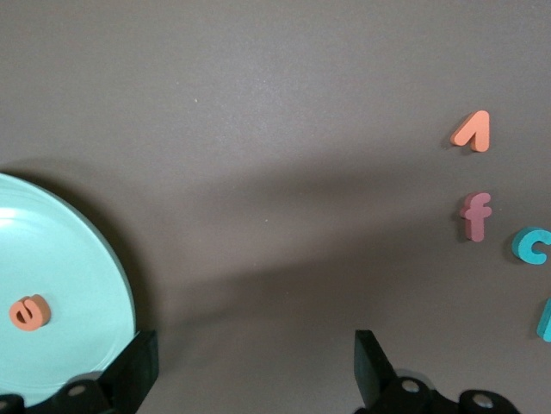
<question>Along the viewing direction, how far away is pixel [436, 283], in inches? Tell me briefly.</question>
<answer>9.3 inches or so.</answer>
<question>At what distance from the camera does pixel [281, 182] appear, in inches? Answer in a sentence.</question>
<answer>It's roughly 8.9 inches from the lens.</answer>
<question>I'm trying to figure out if pixel [273, 397] or pixel [428, 191] is closer to the camera. Which? Tell me briefly.</question>
<answer>Pixel [428, 191].</answer>
<question>Judge whether pixel [212, 119] lies more than 20 inches away from the camera.</question>
<answer>No.</answer>
<question>What's the depth to pixel [494, 237], in inches? Answer in a sentence.</question>
<answer>Pixel [494, 237] sits about 9.0 inches away.</answer>
<question>I'm wondering how far pixel [494, 237] is from pixel [281, 182]. (Unit: inches) Answer in a sentence.</question>
<answer>It comes to 6.0 inches.</answer>
<question>4 inches: is pixel [135, 359] farther than that from the camera?</question>
<answer>Yes.</answer>
<question>What distance is there between pixel [436, 283] and pixel [273, 397], in inches? Tell me briefly.</question>
<answer>Around 6.0 inches.</answer>
